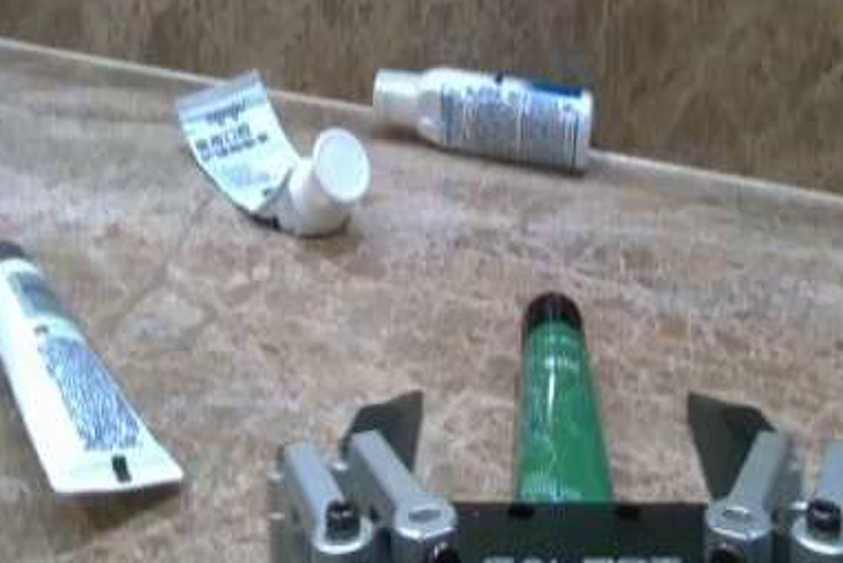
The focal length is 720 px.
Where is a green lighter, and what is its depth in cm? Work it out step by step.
Pixel: (561, 407)
Edges: (519, 397), (596, 397)
Size in pixels = 596 − 519 = 77 px
Actual size ≈ 2.5 cm
Distance from the camera = focal length × actual size ÷ size in pixels = 720 × 2.5 ÷ 77 = 23.4 cm
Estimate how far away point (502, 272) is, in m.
0.339
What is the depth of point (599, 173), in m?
0.460
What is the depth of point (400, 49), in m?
0.496
